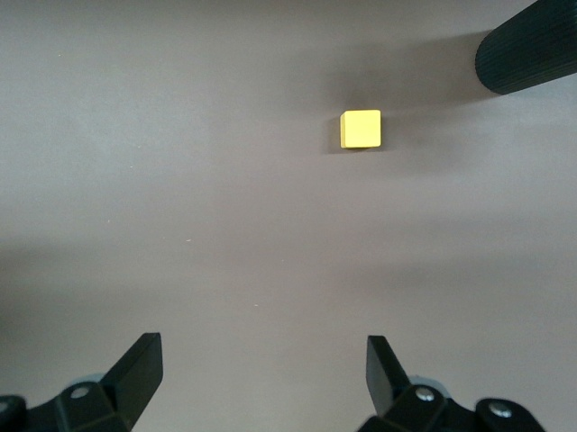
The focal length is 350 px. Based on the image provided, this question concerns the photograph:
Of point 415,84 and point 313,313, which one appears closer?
point 415,84

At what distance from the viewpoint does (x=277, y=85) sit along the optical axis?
1.712 feet

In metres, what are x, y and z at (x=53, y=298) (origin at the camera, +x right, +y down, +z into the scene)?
(-0.396, 0.135, 0.577)

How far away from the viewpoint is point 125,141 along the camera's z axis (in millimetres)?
535

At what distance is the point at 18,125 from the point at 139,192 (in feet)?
0.68

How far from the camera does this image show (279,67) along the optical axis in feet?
1.70

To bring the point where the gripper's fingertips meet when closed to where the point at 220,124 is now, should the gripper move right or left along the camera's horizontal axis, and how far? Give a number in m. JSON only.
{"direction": "left", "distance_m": 0.096}

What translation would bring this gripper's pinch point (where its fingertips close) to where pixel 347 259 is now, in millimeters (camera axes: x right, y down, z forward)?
(102, 9, 401)

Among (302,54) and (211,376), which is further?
(211,376)

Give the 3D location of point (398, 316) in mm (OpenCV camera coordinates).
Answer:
(179, 165, 580)

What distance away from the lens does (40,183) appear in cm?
54.6

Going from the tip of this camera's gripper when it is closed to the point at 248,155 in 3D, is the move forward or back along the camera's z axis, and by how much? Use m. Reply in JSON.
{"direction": "forward", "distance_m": 0.375}

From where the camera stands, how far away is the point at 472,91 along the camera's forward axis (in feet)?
1.71

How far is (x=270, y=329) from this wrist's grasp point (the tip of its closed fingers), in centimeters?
44.1

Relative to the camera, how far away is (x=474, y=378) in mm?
597

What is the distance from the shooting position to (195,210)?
55.2 centimetres

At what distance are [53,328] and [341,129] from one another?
578mm

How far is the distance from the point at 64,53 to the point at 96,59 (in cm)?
4.7

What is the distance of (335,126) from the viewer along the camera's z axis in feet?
1.74

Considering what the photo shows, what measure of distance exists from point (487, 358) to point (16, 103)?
864mm

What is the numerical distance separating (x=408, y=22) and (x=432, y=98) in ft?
0.38

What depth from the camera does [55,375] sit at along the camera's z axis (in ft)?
1.97

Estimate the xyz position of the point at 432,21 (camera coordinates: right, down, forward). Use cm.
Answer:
(20.7, -28.8, 50.7)

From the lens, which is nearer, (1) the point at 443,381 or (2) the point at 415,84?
(2) the point at 415,84

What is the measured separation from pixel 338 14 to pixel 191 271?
45.3 centimetres
